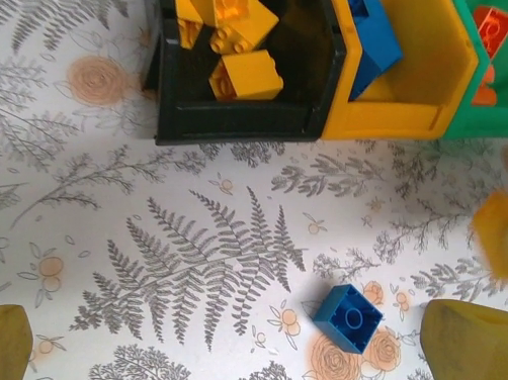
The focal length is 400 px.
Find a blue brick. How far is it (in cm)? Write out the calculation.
Location: (346, 316)
Opposite edges: (330, 339), (367, 300)
Apparent size = √((367 − 330)² + (339 − 300)²) = 54 px
Real size ≈ 3.6 cm
Distance = focal length × real size / apparent size = 400 × 3.6 / 54 = 26.7 cm
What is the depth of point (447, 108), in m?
0.310
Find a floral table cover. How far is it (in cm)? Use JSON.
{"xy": [170, 272], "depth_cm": 24.9}
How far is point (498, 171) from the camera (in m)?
0.382
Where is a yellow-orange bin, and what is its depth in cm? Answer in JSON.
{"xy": [368, 117], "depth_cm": 29.0}
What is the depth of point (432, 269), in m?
0.317
